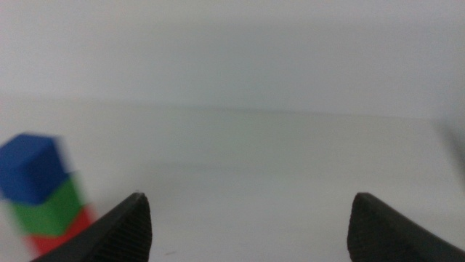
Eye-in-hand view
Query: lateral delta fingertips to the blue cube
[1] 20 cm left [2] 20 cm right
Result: [1] 20 cm left
